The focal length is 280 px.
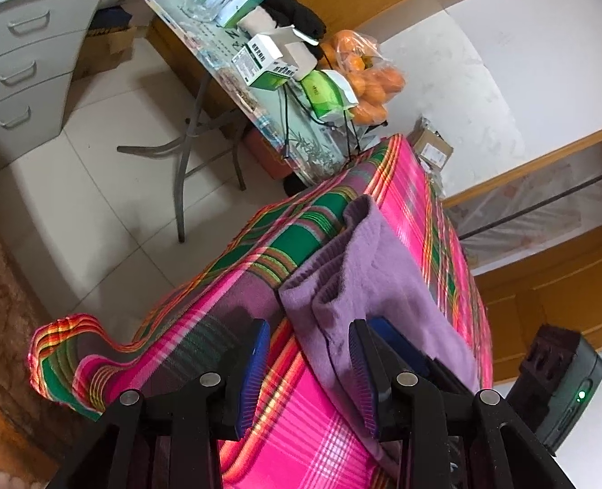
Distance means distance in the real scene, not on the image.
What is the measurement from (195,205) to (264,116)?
61.0 cm

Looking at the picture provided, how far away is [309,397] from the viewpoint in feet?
0.488

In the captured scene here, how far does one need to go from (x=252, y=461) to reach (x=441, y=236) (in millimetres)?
560

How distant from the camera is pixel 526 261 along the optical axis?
161.2 centimetres

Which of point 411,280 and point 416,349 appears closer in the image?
point 416,349

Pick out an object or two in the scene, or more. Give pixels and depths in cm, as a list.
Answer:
- cluttered folding table [242,94]: 41.6 cm
- pink plaid cloth [305,458]: 12.7 cm

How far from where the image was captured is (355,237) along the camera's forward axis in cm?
19.3

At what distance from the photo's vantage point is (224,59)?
41.2 centimetres

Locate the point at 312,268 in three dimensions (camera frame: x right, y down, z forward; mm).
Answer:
(8, 16, 186)

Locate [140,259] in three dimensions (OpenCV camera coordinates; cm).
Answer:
(-48.7, 4.0, 74.2)

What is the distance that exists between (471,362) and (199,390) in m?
0.401

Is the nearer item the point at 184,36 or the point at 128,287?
the point at 184,36

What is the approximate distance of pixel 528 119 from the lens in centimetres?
99.6

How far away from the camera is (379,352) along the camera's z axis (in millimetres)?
91

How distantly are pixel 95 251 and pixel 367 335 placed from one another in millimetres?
817

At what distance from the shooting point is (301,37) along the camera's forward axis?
0.404 metres

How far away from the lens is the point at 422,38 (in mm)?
1031
